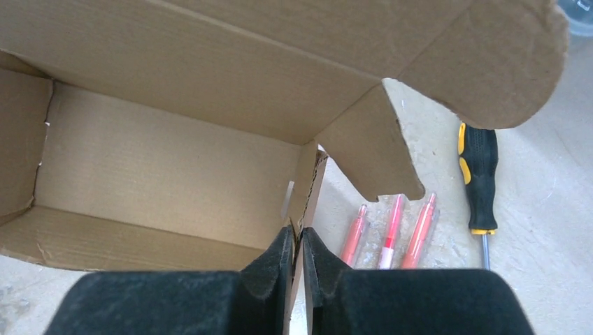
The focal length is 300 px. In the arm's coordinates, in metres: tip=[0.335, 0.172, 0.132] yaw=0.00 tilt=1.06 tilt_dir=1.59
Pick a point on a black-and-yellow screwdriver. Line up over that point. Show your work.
Black-and-yellow screwdriver: at (476, 146)
Spot straight below the gripper: (304, 234)
Gap right in the image ≈ 0.142 m
Gap up in the image ≈ 0.069 m
Image right, in the arm's axes = (cos(yaw), sin(yaw)) = (cos(0.00), sin(0.00)) = (1.000, 0.000)
Image up, in the arm's axes = (-sin(yaw), cos(yaw)) = (0.000, 1.000)
Move = gap right * image right + gap up * image up = 0.142 * (1.000, 0.000) + 0.069 * (0.000, 1.000) = (0.142, 0.069) m
New position = tip + move = (0.335, 0.172) + (0.142, 0.069) = (0.477, 0.241) m
Distance to move = sqrt(0.142^2 + 0.069^2) = 0.158 m
Lined up to begin with (within 0.02 m)? 0.158 >= 0.02, so no
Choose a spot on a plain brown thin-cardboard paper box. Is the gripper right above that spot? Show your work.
Plain brown thin-cardboard paper box: at (201, 100)
Spot straight below the gripper: (304, 234)
Gap right in the image ≈ -0.057 m
Gap up in the image ≈ 0.072 m
Image right, in the arm's axes = (cos(yaw), sin(yaw)) = (cos(0.00), sin(0.00)) = (1.000, 0.000)
Image up, in the arm's axes = (-sin(yaw), cos(yaw)) = (0.000, 1.000)
Move = gap right * image right + gap up * image up = -0.057 * (1.000, 0.000) + 0.072 * (0.000, 1.000) = (-0.057, 0.072) m
New position = tip + move = (0.335, 0.172) + (-0.057, 0.072) = (0.278, 0.244) m
Distance to move = sqrt((-0.057)^2 + 0.072^2) = 0.092 m
Lined up (within 0.02 m)? 0.092 >= 0.02, so no
